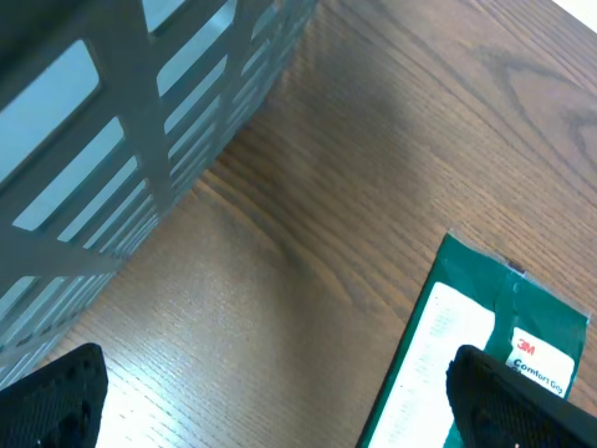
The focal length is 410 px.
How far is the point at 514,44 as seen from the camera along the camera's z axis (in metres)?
0.374

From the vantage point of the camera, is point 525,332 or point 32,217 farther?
point 525,332

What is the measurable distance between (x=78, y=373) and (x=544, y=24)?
0.463 meters

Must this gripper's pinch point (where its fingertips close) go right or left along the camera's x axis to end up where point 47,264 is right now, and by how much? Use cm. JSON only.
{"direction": "left", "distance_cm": 5.2}

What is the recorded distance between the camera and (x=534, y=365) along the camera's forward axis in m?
0.309

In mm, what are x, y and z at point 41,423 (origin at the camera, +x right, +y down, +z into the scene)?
(-47, 36, 70)

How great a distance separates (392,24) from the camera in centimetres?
34.9

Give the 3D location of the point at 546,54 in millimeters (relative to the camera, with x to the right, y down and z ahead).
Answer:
(226, -155, 381)

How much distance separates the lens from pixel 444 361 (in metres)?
0.295

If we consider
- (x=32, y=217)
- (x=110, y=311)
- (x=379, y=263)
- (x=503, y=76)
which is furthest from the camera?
(x=503, y=76)

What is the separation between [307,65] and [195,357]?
0.775 feet

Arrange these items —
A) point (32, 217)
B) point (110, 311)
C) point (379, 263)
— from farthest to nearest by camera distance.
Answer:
point (379, 263) → point (110, 311) → point (32, 217)

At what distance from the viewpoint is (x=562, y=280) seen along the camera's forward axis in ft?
1.117

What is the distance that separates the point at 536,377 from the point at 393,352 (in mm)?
110

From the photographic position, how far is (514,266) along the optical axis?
33.2 cm

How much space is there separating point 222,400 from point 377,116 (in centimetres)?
24.2

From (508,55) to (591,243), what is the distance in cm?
17.8

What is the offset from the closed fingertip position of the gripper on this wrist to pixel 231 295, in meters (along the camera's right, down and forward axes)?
(-0.040, 0.016, 0.183)

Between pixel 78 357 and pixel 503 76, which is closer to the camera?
pixel 78 357

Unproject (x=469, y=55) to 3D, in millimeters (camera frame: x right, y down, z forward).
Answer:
(149, -147, 361)

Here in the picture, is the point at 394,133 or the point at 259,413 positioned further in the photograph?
the point at 394,133

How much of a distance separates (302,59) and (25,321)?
0.279 metres

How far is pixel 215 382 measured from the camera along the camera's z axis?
26.6cm

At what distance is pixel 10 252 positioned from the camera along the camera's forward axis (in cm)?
6.8

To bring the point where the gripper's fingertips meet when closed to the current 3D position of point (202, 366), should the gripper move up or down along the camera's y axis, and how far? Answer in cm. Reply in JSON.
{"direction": "down", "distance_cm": 6.1}

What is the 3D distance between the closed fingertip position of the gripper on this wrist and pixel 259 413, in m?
0.198

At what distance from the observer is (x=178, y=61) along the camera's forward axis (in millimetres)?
75
